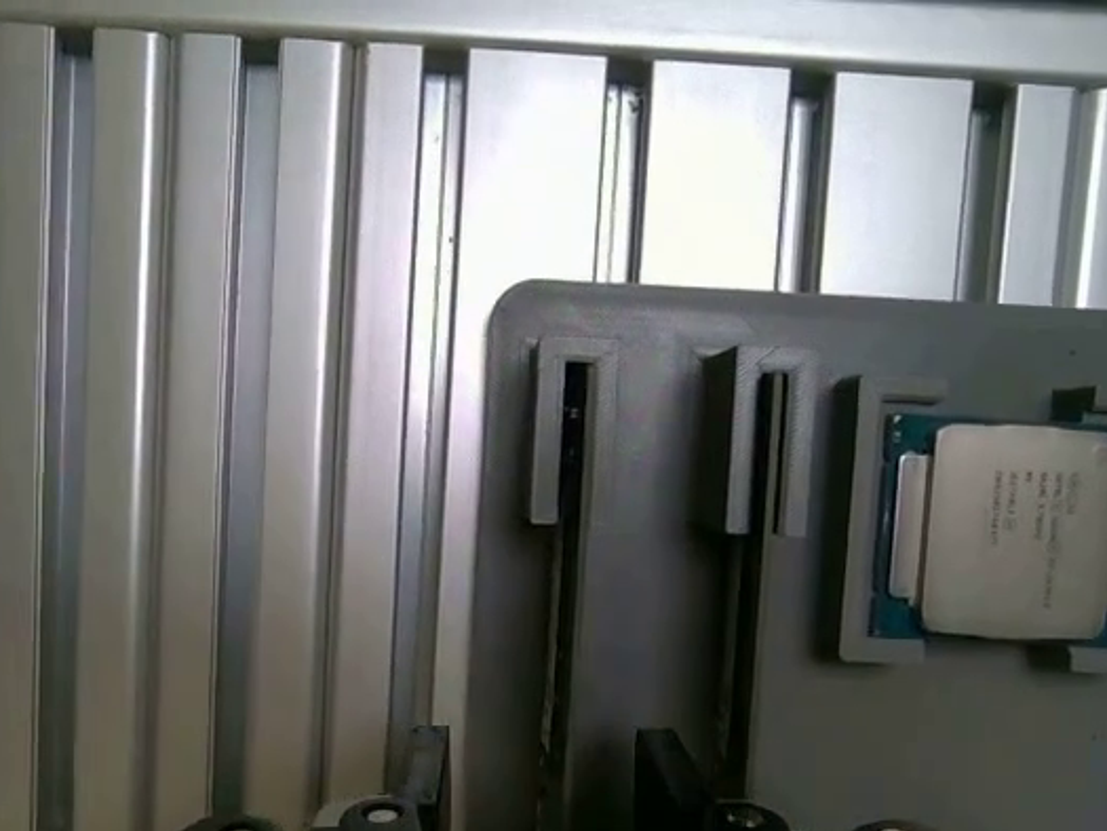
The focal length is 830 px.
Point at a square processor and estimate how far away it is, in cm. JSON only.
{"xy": [1006, 538], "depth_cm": 16.1}
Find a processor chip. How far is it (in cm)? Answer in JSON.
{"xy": [1023, 496], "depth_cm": 16.1}
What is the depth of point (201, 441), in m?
0.182
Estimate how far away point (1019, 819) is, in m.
0.178
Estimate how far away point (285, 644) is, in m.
0.184
